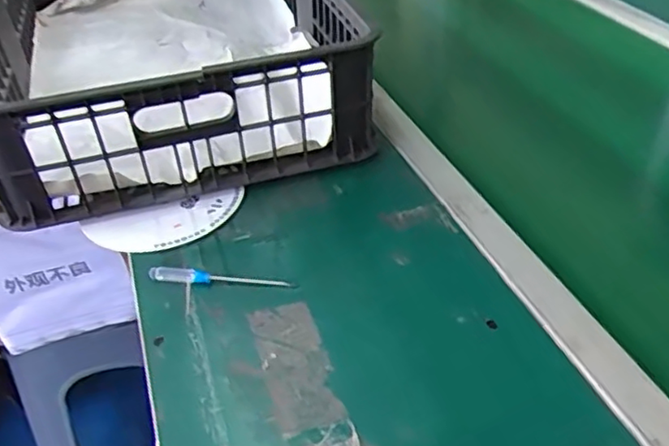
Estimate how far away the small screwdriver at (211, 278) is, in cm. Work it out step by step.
Opposite edges: (148, 273), (293, 286)
Physical span parallel to the image plane ~ 12.7 cm
Span in the image = sqrt((293 - 148)**2 + (286 - 273)**2) = 146 px
Focal length ~ 630 px
Distance = focal length * physical span / span in the image = 630 * 12.7 / 146 = 54.8 cm
